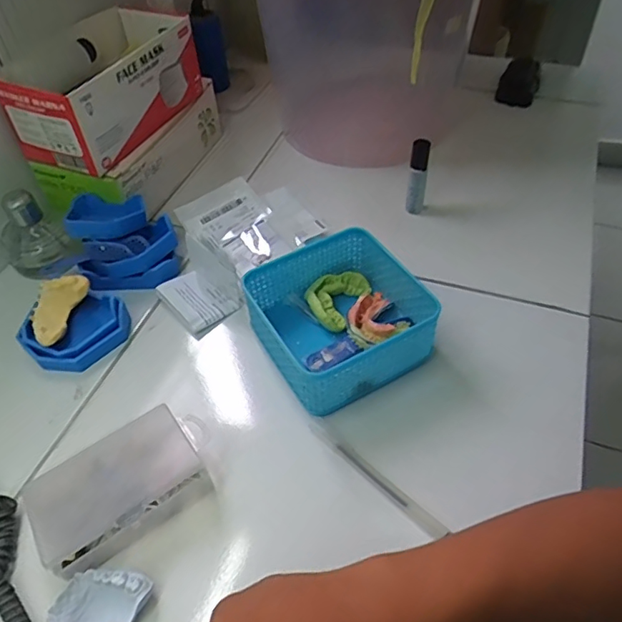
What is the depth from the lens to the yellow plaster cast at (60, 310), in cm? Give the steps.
Edge pixels: (81, 274), (41, 345)
Actual size across the line of sight ≈ 7.4 cm
Apparent size = √((81 - 41)² + (345 - 274)²) = 81 px
Focal length ≈ 530 px
Distance = focal length · actual size / apparent size = 530 · 7.4 / 81 = 48.4 cm
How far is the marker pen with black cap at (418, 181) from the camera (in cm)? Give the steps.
Edge pixels: (422, 138), (413, 214)
Actual size across the line of sight ≈ 8.2 cm
Apparent size = √((422 - 413)² + (214 - 138)²) = 77 px
Distance = focal length · actual size / apparent size = 530 · 8.2 / 77 = 56.4 cm
